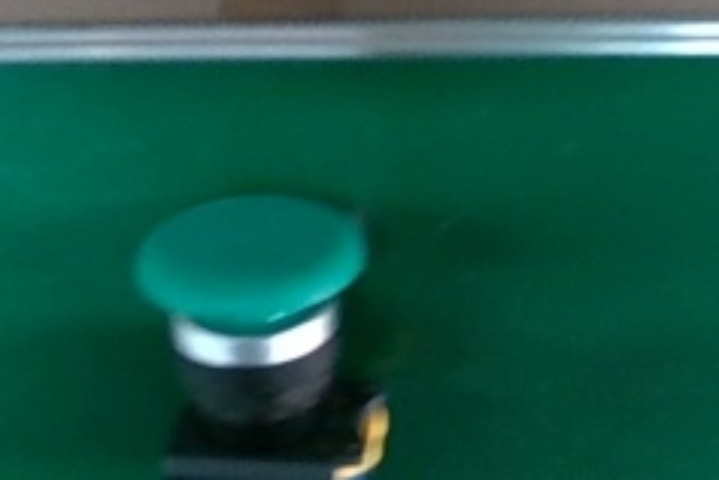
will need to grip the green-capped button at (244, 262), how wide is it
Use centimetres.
Roughly 3.9 cm.
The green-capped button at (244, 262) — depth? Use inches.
Roughly 7.9 in.
